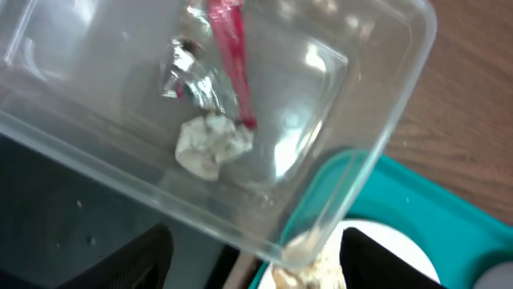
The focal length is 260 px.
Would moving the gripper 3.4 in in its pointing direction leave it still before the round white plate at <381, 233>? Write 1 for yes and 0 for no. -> 1
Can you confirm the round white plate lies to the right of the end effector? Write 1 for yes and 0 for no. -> 1
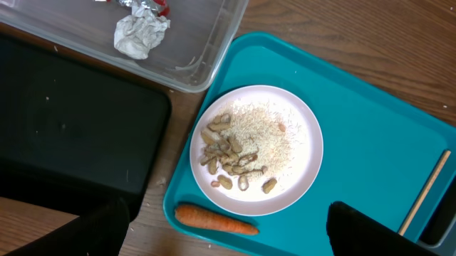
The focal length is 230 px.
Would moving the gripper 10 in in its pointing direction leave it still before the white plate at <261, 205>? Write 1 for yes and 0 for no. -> 0
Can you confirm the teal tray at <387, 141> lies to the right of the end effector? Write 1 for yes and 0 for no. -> 1
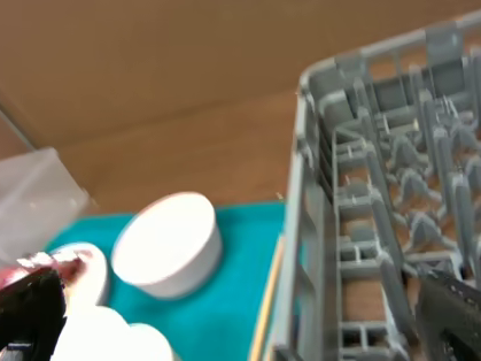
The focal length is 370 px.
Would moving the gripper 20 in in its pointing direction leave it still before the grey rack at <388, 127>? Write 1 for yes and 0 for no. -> 0
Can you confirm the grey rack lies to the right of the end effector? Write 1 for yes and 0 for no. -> 1
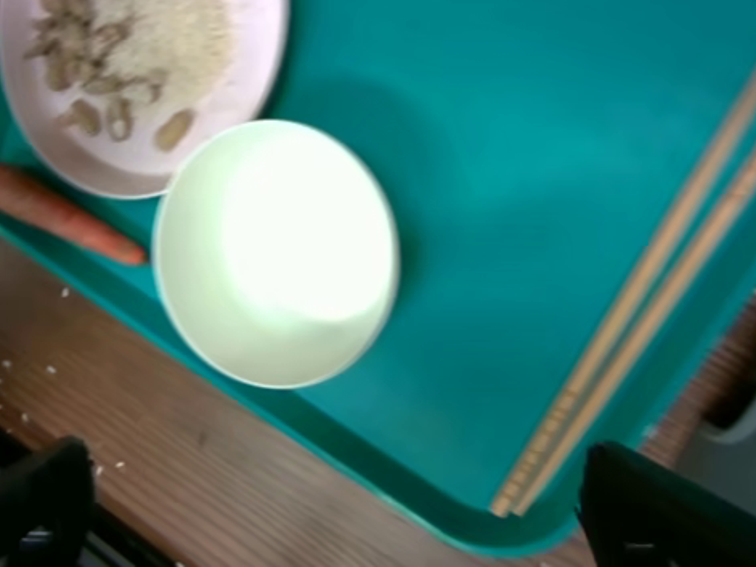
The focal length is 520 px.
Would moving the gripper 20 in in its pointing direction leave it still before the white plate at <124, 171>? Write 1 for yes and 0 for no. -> 0
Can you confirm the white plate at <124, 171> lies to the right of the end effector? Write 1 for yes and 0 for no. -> 0
